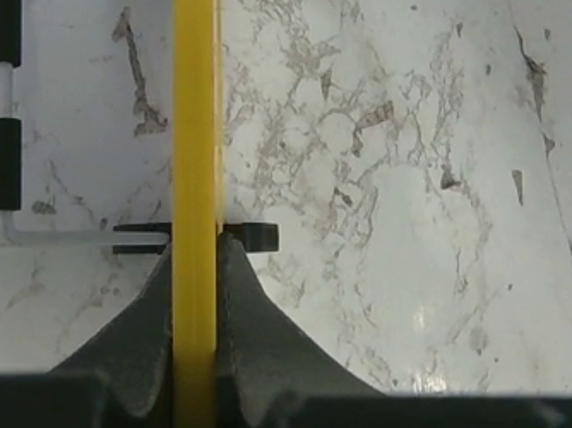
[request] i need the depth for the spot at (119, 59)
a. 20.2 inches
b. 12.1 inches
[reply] b. 12.1 inches
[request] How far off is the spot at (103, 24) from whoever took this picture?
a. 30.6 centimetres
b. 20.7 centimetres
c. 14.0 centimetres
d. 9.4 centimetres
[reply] a. 30.6 centimetres
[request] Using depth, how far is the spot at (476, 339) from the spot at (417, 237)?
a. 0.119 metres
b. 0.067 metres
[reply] b. 0.067 metres
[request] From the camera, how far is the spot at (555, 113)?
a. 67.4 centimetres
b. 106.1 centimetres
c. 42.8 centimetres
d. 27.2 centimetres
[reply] c. 42.8 centimetres
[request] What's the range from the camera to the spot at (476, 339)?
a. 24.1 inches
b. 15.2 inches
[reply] b. 15.2 inches
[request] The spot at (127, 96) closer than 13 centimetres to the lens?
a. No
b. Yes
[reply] a. No
